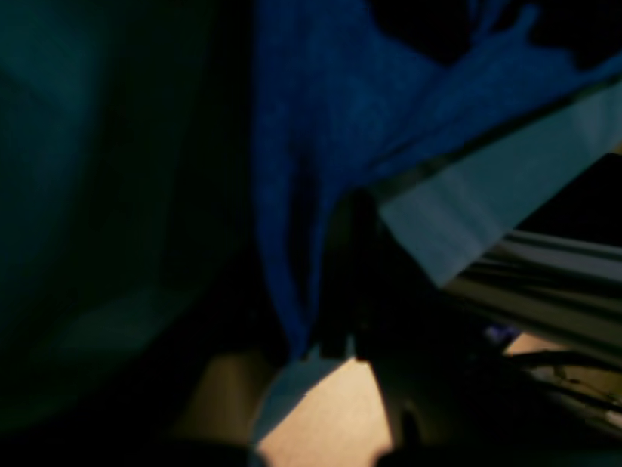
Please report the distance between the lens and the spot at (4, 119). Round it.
0.09 metres
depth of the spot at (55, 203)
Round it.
0.10 metres
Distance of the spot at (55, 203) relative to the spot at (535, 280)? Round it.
0.30 metres
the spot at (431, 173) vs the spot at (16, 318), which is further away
the spot at (431, 173)
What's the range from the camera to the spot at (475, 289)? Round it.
0.33 metres
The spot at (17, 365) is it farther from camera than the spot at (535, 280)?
no
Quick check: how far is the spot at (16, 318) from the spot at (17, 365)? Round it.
0.01 metres
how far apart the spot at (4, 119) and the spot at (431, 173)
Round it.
0.13 metres
